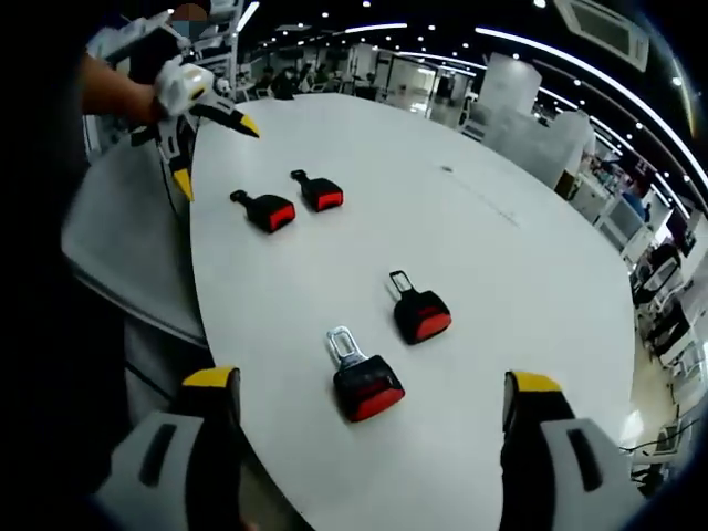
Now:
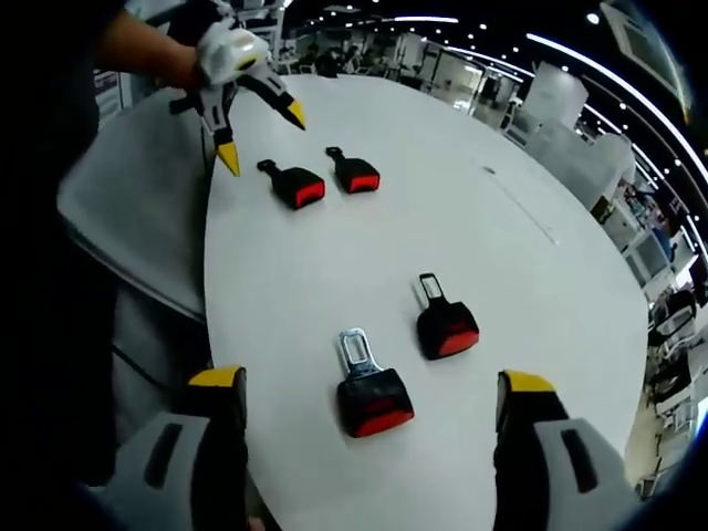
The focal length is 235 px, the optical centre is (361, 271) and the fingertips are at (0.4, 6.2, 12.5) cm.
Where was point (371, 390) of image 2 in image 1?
[362, 377]
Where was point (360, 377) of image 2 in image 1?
[350, 367]
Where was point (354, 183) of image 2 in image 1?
[321, 201]
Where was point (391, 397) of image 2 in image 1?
[380, 380]
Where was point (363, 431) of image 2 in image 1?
[361, 415]
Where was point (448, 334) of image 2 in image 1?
[422, 320]
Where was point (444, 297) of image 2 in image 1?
[414, 288]
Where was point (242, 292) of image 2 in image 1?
[235, 311]
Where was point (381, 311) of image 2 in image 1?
[359, 308]
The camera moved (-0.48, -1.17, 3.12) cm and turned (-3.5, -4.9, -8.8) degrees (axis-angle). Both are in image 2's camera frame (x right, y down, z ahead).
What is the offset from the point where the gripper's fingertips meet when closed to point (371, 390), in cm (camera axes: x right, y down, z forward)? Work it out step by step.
In image 1: (362, 377)
Lens distortion: too large to triangulate
Depth ~ 15.6 cm
Right of the camera ~ 0.8 cm
Down from the camera ~ 8.7 cm
From the fingertips = (right, down, depth) - fingertips = (0.8, 8.7, 15.6) - (0.4, 6.2, 12.5) = (0.4, 2.5, 3.1) cm
Would closing now pinch that exact spot? no
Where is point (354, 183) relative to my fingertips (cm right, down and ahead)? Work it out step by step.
In image 1: (321, 201)
Lens distortion: small
Without the rotation = (321, 201) rotated by (3.5, 4.9, 8.8) degrees = (353, 182)
Disparity in x = 353 - 354 = -1 px, too small to triangulate
Depth ~ 30.8 cm
Right of the camera ~ -0.9 cm
Down from the camera ~ -12.2 cm
From the fingertips = (right, down, depth) - fingertips = (-0.9, -12.2, 30.8) - (0.4, 6.2, 12.5) = (-1.3, -18.4, 18.3) cm
Would closing now pinch that exact spot? no
